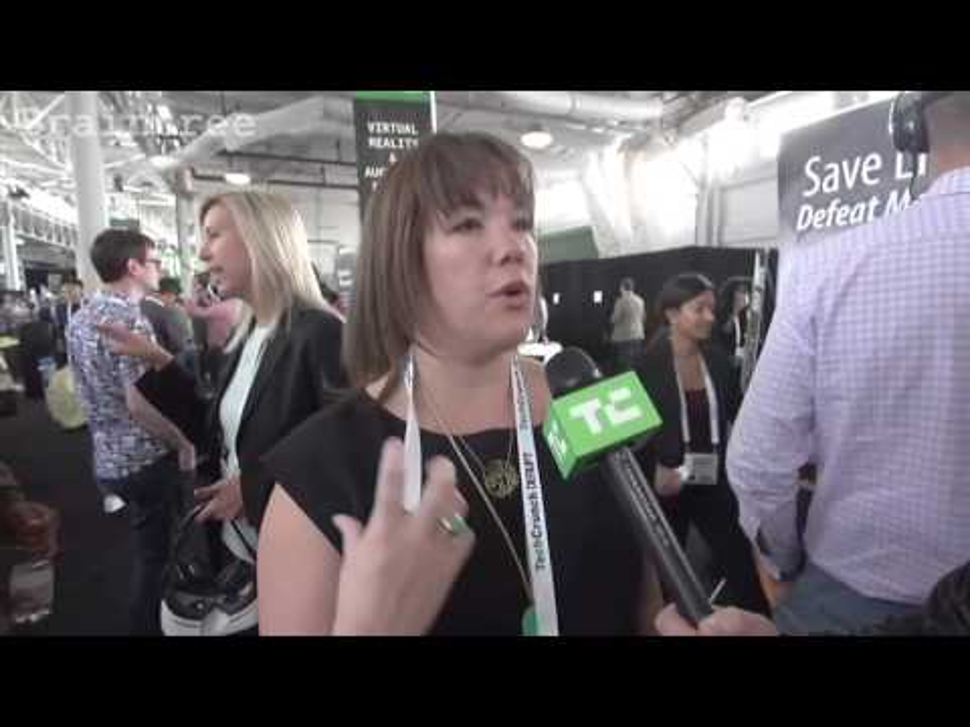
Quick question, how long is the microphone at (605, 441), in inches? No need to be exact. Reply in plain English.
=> My estimate is 10 inches.
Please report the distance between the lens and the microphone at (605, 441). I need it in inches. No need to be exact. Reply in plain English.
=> Somewhere near 22 inches.
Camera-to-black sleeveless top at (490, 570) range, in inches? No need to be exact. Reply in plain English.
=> Roughly 28 inches from the viewpoint.
